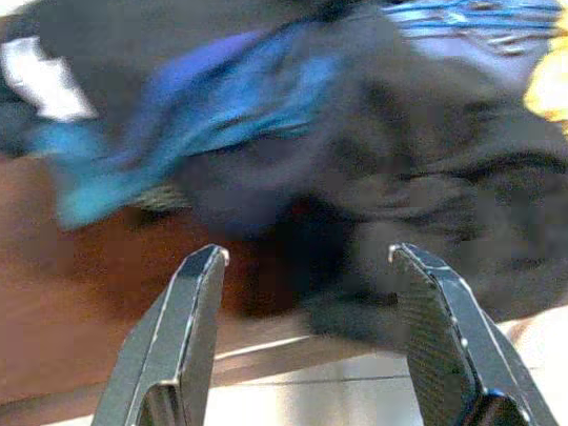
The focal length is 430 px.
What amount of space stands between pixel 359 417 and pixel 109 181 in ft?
2.914

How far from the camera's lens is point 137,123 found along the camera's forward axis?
8.98 inches

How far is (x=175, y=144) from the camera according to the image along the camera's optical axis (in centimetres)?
22.6

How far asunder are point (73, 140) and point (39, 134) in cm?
2.9

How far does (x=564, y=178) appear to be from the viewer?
0.273 m

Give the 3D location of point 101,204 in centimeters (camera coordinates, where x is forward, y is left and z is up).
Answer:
(24.9, 10.6, 0.5)

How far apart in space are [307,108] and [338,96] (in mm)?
20

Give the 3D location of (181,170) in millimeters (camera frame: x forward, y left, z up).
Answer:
(237, 57, 23)

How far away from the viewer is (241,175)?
23.0 cm

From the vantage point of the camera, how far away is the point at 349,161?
24.5cm

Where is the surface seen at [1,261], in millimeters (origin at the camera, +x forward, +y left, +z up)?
(316, 209, -36)

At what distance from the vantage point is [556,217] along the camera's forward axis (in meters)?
0.269

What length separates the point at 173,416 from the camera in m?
0.072

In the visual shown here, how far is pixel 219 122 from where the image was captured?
0.222 meters

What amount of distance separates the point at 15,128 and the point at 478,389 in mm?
291

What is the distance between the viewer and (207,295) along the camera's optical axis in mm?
91

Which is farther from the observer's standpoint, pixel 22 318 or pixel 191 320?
pixel 22 318

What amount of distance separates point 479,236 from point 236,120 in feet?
0.512

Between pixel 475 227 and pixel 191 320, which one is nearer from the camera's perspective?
pixel 191 320

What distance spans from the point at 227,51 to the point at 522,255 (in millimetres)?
206
